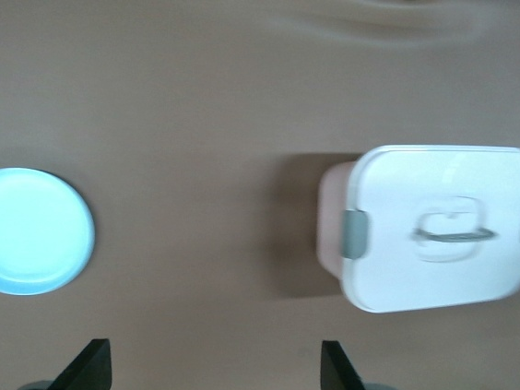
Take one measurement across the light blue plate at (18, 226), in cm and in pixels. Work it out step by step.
Actual size ≈ 18.5 cm
Opposite edges: (19, 168), (19, 294)
Size in pixels = 294 − 168 = 126 px
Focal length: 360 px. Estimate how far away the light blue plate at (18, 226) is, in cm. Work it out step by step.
Distance from the camera = focal length × actual size / size in pixels = 360 × 18.5 / 126 = 52.9 cm
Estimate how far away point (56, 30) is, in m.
0.493
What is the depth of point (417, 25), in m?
0.615
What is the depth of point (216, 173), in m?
0.577
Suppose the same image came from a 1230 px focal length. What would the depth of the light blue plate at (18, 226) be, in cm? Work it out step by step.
Distance from the camera = focal length × actual size / size in pixels = 1230 × 18.5 / 126 = 180.6 cm
